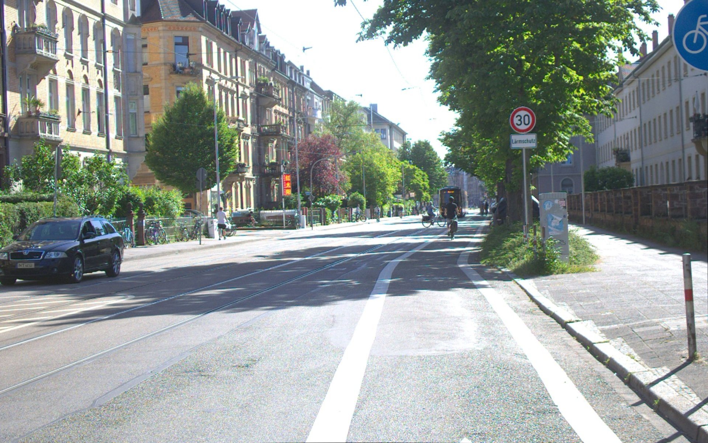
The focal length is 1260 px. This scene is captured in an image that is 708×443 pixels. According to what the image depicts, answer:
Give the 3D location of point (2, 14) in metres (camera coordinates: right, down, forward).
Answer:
(-15.23, -8.72, 55.01)

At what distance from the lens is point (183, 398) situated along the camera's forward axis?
10.3 meters

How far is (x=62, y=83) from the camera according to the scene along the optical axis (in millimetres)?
61111

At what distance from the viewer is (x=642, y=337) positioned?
1318 cm

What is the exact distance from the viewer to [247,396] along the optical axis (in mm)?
10350

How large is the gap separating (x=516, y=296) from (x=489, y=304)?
159 centimetres

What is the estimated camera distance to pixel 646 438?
27.9ft

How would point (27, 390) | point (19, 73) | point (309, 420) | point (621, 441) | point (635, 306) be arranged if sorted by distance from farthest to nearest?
1. point (19, 73)
2. point (635, 306)
3. point (27, 390)
4. point (309, 420)
5. point (621, 441)

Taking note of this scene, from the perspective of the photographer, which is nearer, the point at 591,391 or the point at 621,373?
the point at 591,391

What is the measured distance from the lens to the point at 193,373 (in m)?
11.8

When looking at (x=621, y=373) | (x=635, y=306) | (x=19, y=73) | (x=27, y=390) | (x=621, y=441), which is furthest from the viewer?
(x=19, y=73)

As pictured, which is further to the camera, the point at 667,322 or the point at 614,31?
the point at 614,31

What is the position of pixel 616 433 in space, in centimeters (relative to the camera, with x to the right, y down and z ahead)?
(182, 148, 868)

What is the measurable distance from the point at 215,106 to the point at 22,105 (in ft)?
78.3

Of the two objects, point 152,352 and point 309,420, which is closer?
point 309,420

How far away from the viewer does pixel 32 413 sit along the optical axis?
974cm

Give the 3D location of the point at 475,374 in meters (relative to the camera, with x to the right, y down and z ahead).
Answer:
(1.11, 1.40, 11.28)

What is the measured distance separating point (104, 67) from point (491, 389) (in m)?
59.8

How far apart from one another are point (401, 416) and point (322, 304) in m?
10.3

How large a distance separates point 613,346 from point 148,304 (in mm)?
9764

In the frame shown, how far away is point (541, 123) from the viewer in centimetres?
2867

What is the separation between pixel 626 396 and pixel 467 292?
10.4 m

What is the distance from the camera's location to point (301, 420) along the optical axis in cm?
906
